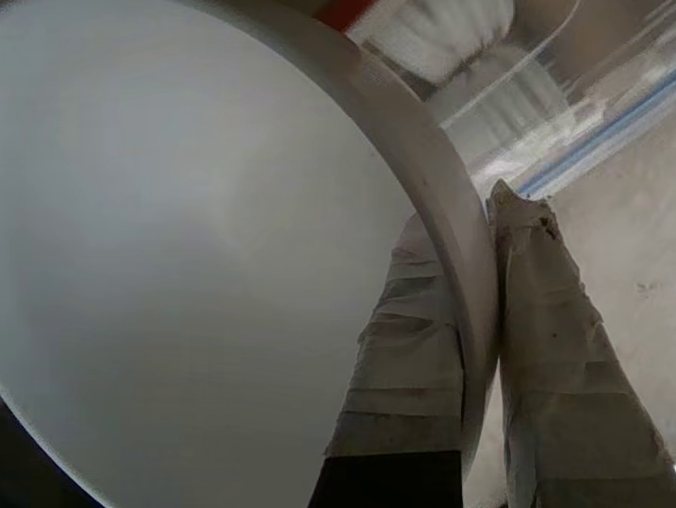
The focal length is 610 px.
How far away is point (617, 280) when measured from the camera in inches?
25.13

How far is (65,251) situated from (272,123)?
0.199 ft

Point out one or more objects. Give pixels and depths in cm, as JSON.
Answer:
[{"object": "dish", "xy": [159, 263], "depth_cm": 16.8}]

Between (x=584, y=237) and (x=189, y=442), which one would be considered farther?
(x=584, y=237)

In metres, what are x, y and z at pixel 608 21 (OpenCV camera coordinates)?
(0.152, -0.131, 0.321)

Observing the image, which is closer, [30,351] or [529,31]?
[30,351]

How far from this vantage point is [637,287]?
24.76 inches

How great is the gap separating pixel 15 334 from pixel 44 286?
13 mm

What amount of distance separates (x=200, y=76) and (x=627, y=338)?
2.077 feet

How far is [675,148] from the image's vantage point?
0.577m

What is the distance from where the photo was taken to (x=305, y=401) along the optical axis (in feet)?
0.538

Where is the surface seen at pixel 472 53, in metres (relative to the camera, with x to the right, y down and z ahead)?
(0.086, -0.128, 0.378)

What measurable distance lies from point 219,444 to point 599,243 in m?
0.575

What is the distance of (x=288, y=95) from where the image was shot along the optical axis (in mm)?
144

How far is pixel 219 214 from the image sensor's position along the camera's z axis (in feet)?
0.550

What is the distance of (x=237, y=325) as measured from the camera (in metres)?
0.169

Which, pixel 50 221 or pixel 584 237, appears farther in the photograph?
pixel 584 237

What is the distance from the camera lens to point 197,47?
13.4cm
